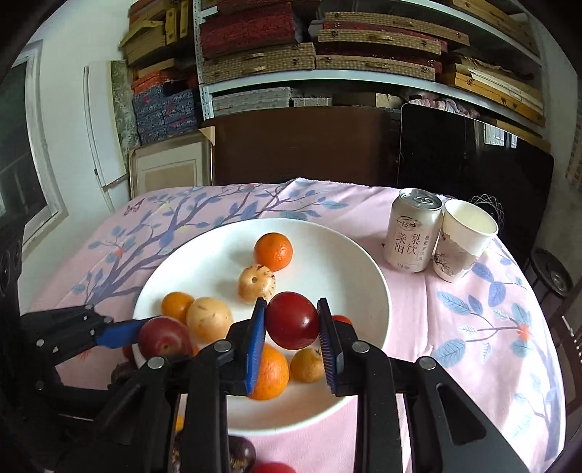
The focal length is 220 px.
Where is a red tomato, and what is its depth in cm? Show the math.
Pixel: (291, 320)
Edge pixels: (292, 291), (292, 350)
Span in the image = 350 − 291 = 59 px
Physical span ≈ 3.1 cm
Distance from the camera = focal length × physical span ÷ span in the image = 220 × 3.1 ÷ 59 = 11.6 cm
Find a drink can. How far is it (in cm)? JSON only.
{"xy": [412, 231], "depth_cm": 21.9}
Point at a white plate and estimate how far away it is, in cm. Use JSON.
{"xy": [327, 240], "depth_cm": 27.1}
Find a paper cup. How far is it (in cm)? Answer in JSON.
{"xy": [464, 244], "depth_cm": 19.0}
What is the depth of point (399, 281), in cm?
24.4
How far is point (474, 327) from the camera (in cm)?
16.9
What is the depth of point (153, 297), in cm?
21.4
